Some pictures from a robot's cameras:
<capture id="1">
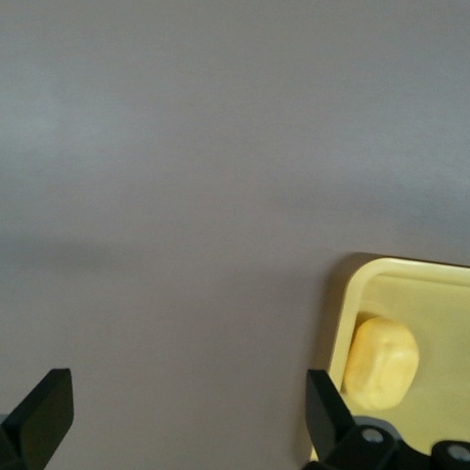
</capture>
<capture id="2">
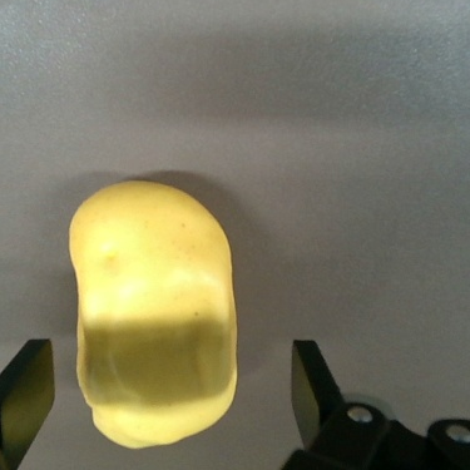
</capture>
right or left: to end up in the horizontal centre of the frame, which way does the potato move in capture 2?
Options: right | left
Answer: right
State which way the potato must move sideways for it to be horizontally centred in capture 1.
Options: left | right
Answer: left
